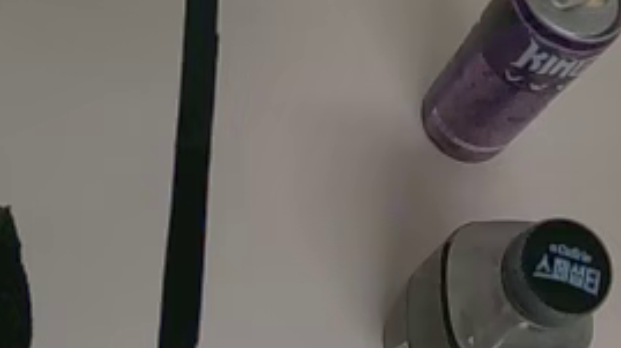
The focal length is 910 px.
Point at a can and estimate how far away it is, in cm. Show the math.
Location: (527, 54)
Edge pixels: (483, 12), (562, 90)
Size in pixels = sqrt((562 - 483)^2 + (90 - 12)^2) = 111 px
Physical size: about 5.4 cm
Distance = focal length * physical size / size in pixels = 910 * 5.4 / 111 = 44.3 cm
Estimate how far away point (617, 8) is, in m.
0.413
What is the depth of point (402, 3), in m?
0.562
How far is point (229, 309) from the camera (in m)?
0.470
